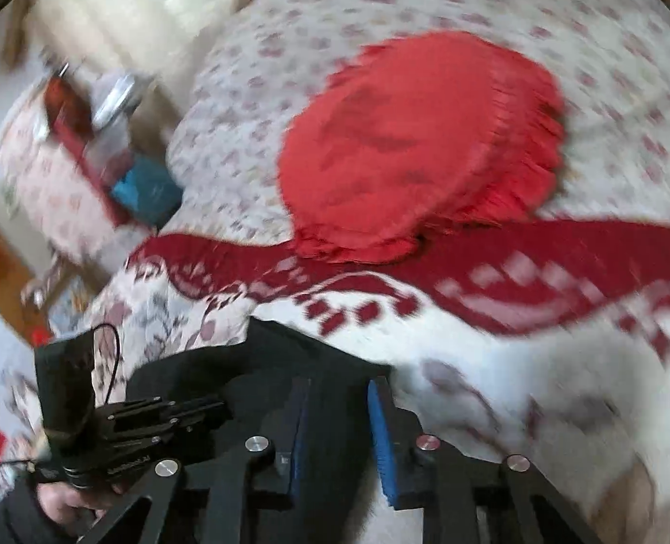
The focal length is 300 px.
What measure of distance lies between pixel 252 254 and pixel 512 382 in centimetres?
45.2

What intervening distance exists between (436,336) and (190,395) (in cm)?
23.4

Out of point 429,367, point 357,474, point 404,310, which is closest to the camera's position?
point 357,474

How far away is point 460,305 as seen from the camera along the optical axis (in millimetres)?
197

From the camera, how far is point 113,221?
0.88 meters

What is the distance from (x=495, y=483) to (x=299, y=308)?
24.6cm

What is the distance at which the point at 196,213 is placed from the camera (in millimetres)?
724

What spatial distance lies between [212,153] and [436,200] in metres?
0.65

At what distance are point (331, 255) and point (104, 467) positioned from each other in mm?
290

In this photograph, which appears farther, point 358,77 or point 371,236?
point 358,77

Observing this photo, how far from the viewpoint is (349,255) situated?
30.8 centimetres

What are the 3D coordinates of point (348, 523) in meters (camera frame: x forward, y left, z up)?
(0.123, -0.008, -0.139)

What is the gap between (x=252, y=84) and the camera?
1.849ft

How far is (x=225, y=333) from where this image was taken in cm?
32.2

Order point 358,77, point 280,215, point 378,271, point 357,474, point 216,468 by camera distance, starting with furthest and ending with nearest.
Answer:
point 280,215, point 358,77, point 378,271, point 357,474, point 216,468

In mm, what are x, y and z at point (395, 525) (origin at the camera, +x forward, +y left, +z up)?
(112, -32, -130)

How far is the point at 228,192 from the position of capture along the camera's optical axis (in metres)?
0.69

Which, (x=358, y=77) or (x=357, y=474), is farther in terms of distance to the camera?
(x=358, y=77)

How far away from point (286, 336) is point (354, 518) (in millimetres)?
140

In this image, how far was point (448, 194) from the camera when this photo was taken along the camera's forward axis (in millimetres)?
268

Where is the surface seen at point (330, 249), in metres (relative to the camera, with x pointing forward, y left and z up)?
(0.333, 0.005, 0.025)

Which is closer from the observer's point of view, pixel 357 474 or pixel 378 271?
pixel 357 474

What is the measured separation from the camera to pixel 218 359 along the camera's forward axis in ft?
0.85
